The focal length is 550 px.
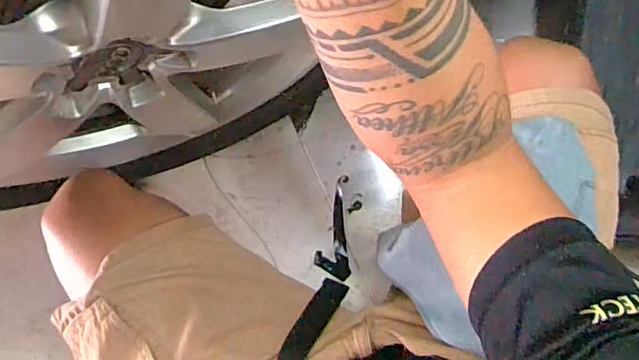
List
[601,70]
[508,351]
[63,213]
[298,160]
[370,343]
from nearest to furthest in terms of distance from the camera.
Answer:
[508,351], [370,343], [63,213], [601,70], [298,160]

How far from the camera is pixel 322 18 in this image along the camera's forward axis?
0.230 metres

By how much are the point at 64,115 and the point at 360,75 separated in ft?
1.388

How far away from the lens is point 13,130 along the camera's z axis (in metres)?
0.550

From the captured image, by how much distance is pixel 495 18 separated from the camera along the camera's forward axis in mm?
897

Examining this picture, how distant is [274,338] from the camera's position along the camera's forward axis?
54.5 cm

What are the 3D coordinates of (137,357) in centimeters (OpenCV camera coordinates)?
(-17.2, 16.8, 51.7)

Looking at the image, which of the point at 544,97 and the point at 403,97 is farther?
the point at 544,97

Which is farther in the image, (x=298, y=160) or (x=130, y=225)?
(x=298, y=160)

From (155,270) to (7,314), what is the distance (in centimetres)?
49.7

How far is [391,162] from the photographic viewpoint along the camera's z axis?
300mm

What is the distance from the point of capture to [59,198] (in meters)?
0.579

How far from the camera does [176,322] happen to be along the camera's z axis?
1.719 ft

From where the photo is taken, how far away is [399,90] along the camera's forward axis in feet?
0.830

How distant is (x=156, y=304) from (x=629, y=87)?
58.8 centimetres

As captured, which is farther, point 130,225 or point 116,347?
point 130,225

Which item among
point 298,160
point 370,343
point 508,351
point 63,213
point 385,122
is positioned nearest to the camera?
point 508,351

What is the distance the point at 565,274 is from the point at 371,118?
0.376 feet

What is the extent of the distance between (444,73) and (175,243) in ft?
1.257

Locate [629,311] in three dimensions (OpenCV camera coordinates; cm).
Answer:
(13.0, 5.5, 23.0)

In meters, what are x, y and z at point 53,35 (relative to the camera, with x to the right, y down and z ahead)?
(-0.217, -0.118, 0.445)

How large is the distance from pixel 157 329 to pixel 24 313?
0.476m

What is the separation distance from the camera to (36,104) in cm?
52.5
